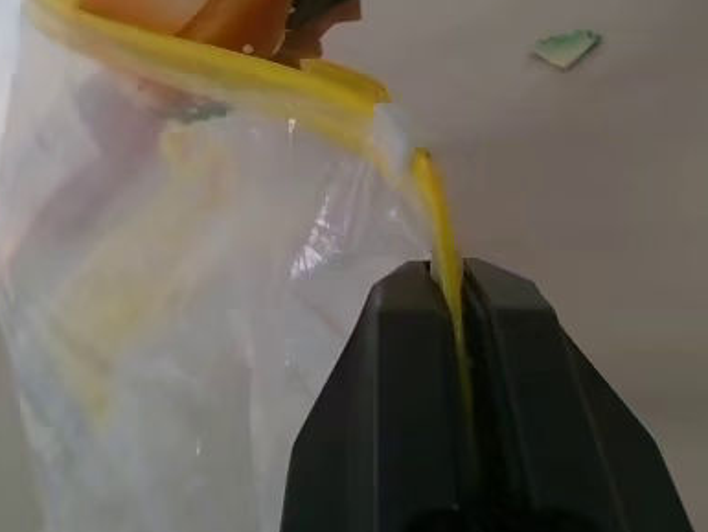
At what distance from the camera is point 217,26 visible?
0.125m

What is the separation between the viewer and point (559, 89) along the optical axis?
23.3 centimetres

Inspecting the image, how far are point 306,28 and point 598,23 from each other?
14.5 cm

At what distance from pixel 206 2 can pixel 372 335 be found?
0.250ft

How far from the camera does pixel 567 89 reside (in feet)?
0.753

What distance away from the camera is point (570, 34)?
0.808 feet

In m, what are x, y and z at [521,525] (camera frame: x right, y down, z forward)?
(0.014, 0.022, 0.062)

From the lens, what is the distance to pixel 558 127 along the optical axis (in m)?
0.221

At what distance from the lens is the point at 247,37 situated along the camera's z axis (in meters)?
0.128

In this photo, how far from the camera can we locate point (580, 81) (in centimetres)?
22.7

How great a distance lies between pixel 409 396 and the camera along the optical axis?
0.069 metres

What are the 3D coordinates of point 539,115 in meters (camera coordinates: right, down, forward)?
(0.060, -0.049, 0.231)

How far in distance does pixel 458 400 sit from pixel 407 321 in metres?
0.011

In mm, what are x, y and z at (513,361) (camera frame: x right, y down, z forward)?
(16, 9, 71)

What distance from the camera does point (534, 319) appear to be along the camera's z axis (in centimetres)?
7.7
